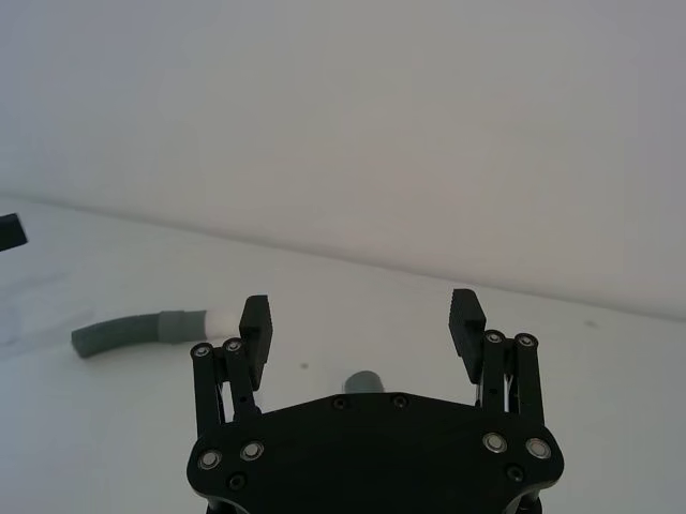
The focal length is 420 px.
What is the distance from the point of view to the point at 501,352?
14.4cm

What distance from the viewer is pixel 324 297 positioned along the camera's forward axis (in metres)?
0.40

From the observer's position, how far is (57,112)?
18.81 inches

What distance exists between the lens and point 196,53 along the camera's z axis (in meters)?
0.41

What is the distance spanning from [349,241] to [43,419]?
29.9cm

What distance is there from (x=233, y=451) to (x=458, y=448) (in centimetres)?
5.5

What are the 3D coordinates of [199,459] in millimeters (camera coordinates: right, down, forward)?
(-35, 50, 102)

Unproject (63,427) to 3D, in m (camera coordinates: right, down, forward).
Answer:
(-0.187, 0.114, 0.277)

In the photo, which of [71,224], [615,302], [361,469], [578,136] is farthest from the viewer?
[71,224]

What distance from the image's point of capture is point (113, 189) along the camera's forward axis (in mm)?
518

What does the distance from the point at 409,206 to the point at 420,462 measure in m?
0.34

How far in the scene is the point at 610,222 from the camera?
0.37m

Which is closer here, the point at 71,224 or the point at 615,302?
the point at 615,302

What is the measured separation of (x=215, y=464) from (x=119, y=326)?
0.28 m

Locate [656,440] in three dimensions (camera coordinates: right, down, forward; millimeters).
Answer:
(217, 129, 291)

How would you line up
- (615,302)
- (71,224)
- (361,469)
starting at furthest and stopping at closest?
(71,224)
(615,302)
(361,469)

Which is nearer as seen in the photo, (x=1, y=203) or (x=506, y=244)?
(x=506, y=244)

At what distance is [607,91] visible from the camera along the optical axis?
1.053 ft

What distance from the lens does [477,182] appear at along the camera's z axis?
1.263ft

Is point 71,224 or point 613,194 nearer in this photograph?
point 613,194

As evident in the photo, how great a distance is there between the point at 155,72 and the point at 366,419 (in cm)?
44.1

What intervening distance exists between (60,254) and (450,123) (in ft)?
1.37

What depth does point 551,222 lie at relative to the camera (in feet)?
1.26
